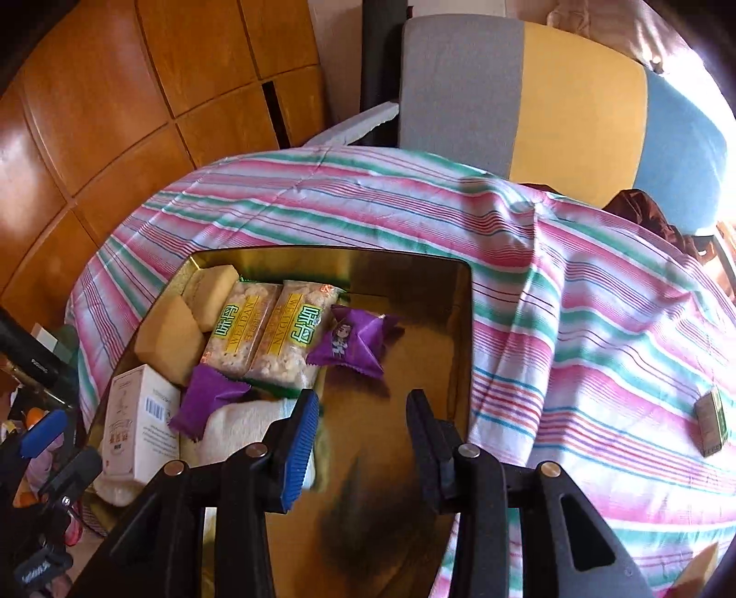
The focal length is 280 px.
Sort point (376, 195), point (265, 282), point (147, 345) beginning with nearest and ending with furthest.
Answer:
point (147, 345) → point (265, 282) → point (376, 195)

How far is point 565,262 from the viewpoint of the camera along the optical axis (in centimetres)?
25.2

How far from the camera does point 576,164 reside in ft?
1.697

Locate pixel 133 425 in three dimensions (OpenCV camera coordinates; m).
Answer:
(-0.163, 0.074, 0.143)

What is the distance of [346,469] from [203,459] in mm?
92

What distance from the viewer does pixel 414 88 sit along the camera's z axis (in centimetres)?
63.7

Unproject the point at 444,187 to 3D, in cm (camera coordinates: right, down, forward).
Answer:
(10.8, -17.6, 33.2)

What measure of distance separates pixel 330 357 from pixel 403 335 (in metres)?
0.063

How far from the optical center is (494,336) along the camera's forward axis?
0.672ft

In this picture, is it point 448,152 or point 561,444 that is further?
point 448,152

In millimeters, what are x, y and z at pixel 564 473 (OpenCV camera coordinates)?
(58, 44, 57)

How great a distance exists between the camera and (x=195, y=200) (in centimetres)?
45.4

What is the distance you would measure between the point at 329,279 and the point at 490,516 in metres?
0.220

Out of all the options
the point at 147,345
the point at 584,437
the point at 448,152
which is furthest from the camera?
the point at 448,152

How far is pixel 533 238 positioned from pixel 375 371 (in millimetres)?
200

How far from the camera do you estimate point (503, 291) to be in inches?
8.83

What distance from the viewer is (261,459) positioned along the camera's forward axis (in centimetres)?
7.1

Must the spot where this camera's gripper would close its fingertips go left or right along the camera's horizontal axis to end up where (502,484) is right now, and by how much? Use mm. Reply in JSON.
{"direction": "right", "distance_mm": 35}

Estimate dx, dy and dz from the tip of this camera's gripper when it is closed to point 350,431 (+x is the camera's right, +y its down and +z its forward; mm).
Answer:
(-9, 39, 54)

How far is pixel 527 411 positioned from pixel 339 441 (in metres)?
0.131

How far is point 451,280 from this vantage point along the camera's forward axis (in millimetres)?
201

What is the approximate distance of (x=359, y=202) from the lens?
1.101 ft

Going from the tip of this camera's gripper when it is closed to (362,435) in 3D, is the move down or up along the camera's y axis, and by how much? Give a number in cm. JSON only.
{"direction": "down", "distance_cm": 4.1}

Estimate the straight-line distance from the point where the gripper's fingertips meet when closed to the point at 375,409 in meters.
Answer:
0.066

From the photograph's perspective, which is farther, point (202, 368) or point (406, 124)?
point (406, 124)

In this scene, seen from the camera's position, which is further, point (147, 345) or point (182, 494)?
point (147, 345)

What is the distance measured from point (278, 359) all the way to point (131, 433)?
0.129 metres
